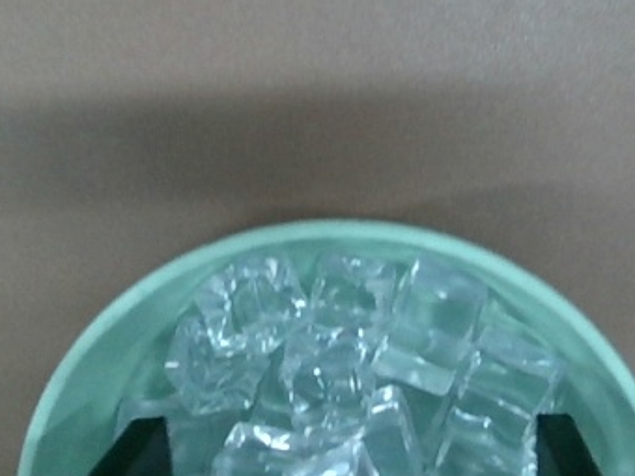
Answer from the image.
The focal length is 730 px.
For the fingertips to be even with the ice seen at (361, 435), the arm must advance 0.4 in.
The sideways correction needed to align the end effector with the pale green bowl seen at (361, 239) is 0.1 in right.
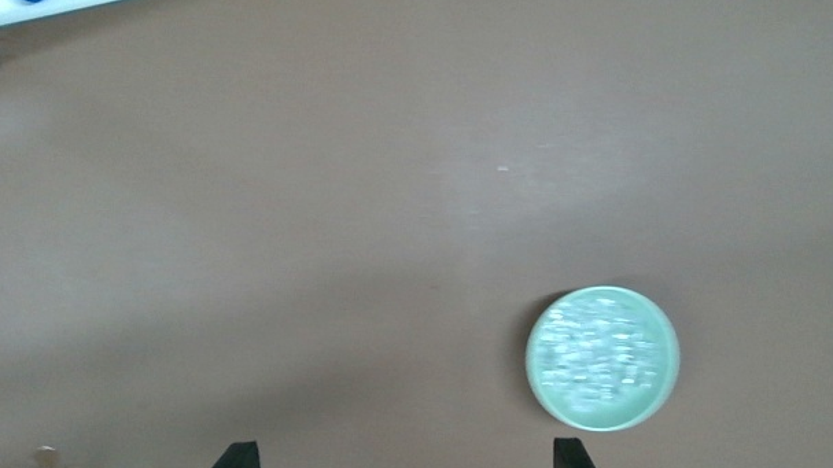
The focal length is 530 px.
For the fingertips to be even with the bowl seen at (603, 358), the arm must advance 13.4 in.
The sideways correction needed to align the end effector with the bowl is 6.7 in right.
